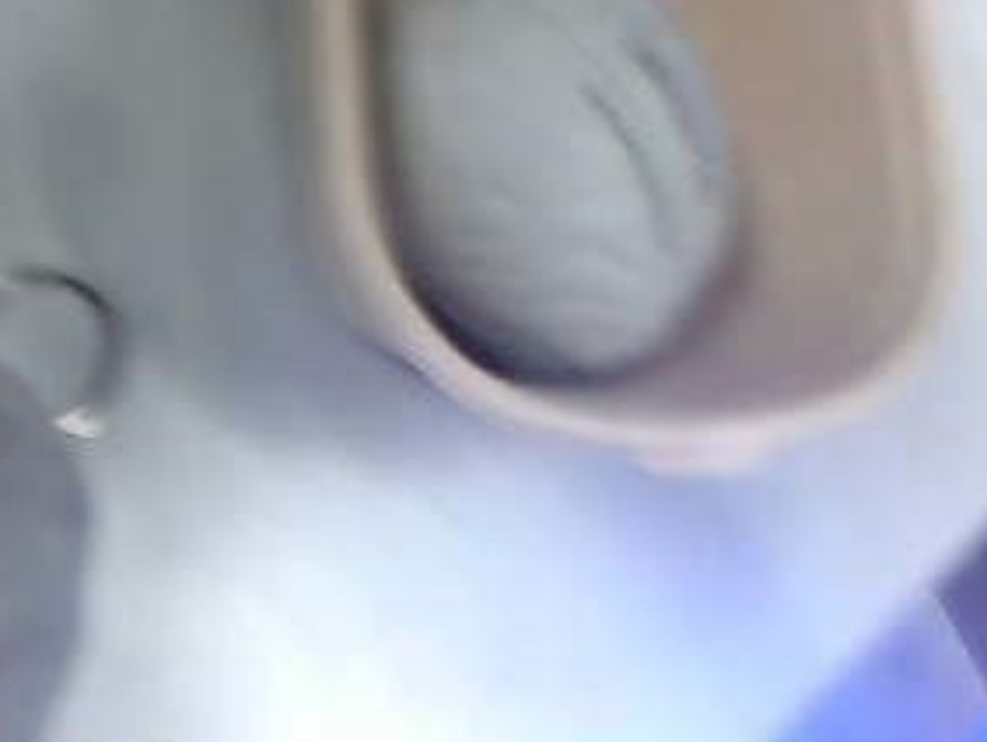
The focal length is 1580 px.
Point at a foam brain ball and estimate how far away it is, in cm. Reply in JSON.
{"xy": [551, 113], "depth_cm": 23.0}
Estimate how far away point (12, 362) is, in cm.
24.0
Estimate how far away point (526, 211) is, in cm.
23.1
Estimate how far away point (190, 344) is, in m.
0.25
